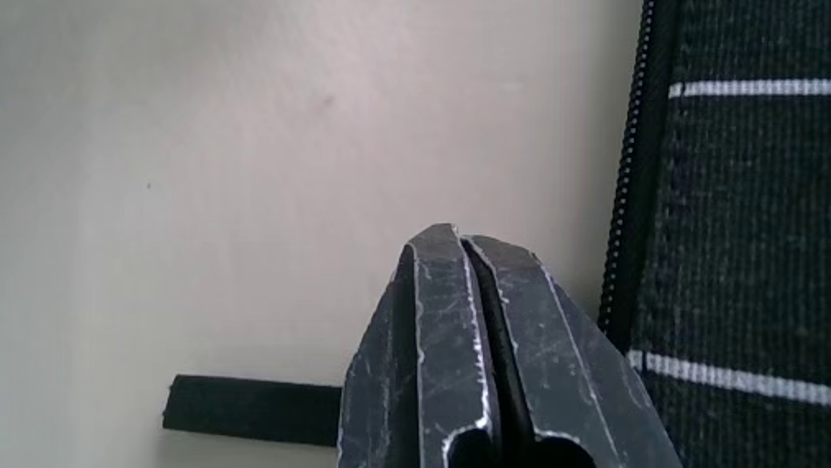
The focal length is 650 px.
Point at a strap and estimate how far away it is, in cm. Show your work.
Location: (247, 409)
Opposite edges: (248, 439), (254, 379)
Apparent size = √((254 − 248)² + (439 − 379)²) = 60 px
Actual size ≈ 1.1 cm
Distance = focal length × actual size / apparent size = 650 × 1.1 / 60 = 11.9 cm
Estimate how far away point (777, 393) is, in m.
0.09
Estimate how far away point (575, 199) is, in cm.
11.9
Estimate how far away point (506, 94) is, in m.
0.13
